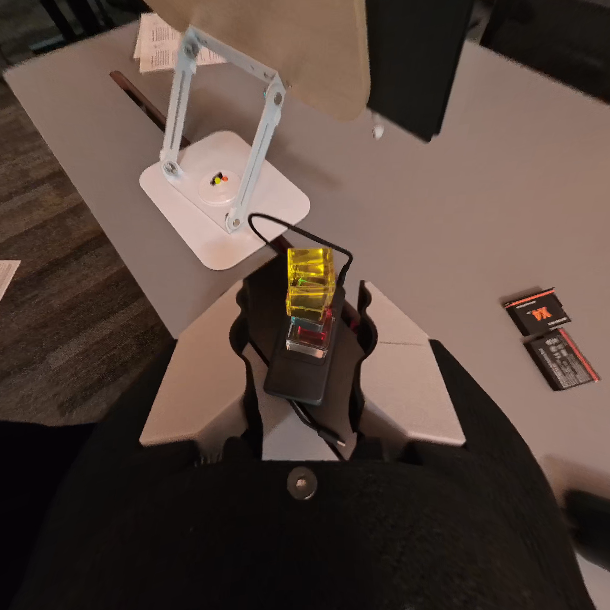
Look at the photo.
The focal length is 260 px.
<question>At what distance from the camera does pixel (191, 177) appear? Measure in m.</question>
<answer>0.374 m.</answer>
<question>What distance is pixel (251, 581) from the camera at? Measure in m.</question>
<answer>0.039 m.</answer>
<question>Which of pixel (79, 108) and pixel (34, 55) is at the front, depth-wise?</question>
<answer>Pixel (79, 108).</answer>
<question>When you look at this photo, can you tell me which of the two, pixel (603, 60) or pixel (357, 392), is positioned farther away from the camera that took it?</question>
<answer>Pixel (603, 60).</answer>
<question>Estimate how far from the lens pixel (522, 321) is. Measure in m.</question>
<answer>0.275 m.</answer>
